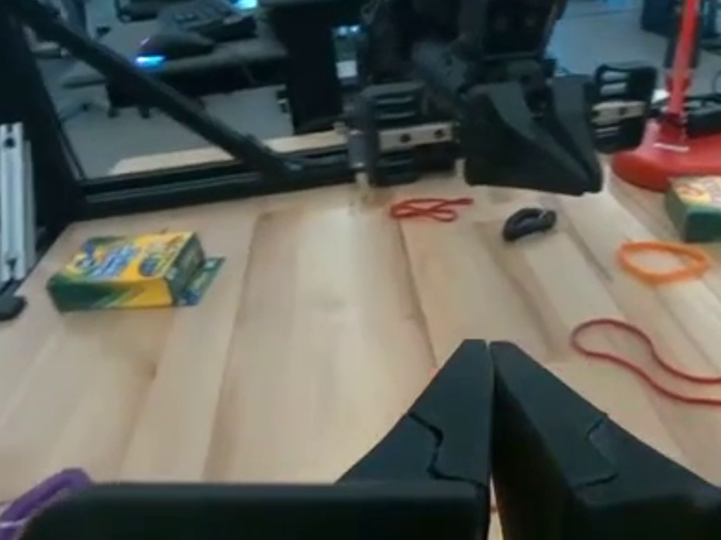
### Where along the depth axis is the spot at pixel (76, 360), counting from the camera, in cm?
44.9 cm.

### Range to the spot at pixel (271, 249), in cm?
54.7 cm.

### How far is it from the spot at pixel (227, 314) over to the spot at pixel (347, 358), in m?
0.117 m.

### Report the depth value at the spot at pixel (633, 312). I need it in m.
0.395 m.

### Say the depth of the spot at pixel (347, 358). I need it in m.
0.402 m.

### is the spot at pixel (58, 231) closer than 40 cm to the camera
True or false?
False.

